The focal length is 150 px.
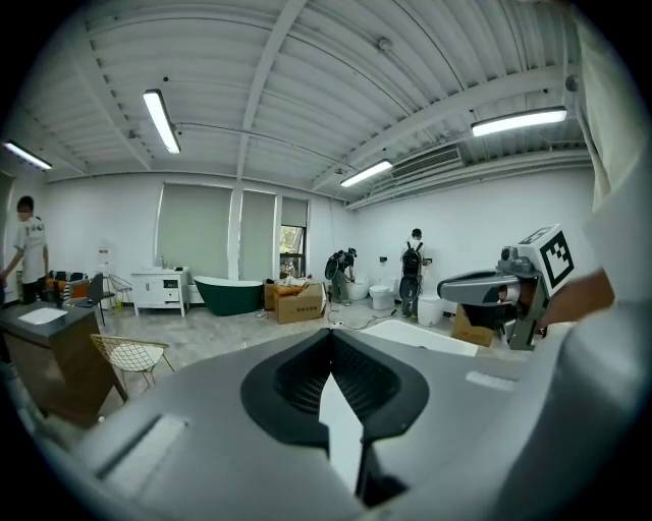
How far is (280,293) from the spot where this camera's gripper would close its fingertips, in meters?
2.364

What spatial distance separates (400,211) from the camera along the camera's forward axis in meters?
3.328

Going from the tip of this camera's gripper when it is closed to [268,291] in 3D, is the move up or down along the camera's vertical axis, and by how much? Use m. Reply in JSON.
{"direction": "down", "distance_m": 0.532}

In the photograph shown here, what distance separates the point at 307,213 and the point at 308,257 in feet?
3.820

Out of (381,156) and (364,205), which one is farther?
(364,205)

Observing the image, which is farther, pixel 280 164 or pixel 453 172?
pixel 280 164

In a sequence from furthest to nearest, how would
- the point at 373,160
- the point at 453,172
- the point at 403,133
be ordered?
the point at 373,160
the point at 453,172
the point at 403,133

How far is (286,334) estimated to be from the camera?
1999 mm

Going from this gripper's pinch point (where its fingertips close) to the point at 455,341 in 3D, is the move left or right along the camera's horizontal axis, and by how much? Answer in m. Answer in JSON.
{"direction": "right", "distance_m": 0.858}

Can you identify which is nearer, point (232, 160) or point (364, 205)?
point (232, 160)

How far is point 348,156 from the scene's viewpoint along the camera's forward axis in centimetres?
232.8

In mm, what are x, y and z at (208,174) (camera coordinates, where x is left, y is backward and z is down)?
(2484, -2437, -1754)

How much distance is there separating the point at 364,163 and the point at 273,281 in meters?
2.847

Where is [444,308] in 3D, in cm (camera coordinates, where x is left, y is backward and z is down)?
(-218.9, -245.6, 93.8)

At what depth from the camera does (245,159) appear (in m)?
2.318

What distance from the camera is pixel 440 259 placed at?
2604mm

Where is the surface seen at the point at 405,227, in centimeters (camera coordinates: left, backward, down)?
(-172.5, -322.8, -73.0)

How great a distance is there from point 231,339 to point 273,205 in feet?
9.431

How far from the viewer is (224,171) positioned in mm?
2406

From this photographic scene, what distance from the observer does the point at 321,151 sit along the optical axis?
2256 millimetres

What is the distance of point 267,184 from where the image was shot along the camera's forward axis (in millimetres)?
3171

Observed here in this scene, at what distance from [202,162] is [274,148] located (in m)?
1.508

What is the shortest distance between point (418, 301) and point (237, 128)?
3806mm

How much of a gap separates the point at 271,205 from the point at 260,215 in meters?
0.366

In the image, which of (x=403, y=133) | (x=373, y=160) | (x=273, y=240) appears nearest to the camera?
(x=403, y=133)

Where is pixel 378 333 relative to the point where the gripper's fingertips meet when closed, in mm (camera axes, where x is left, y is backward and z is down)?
(-380, -1012, 532)

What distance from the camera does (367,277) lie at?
3872 mm
